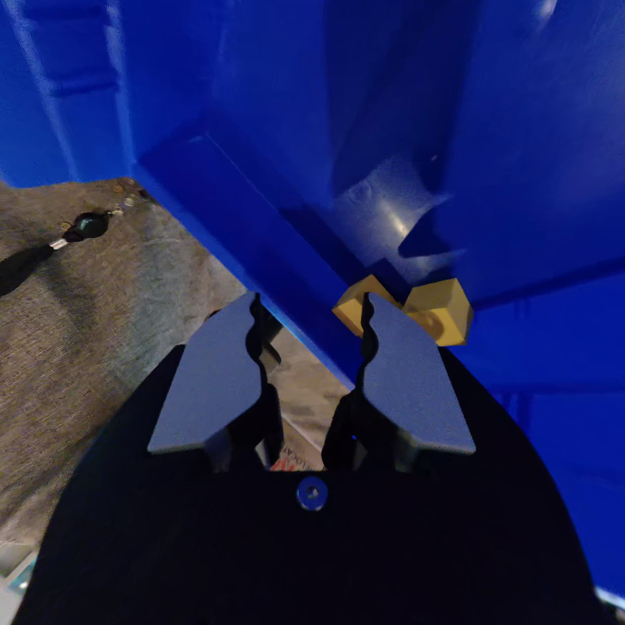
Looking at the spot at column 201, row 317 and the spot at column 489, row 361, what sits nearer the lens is the spot at column 489, row 361.
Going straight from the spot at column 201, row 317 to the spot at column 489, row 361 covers 0.43 m.
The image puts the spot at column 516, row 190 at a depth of 0.10 m.
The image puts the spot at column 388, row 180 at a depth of 0.12 m.
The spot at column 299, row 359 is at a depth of 2.09 m.
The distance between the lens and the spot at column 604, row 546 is 0.07 m.
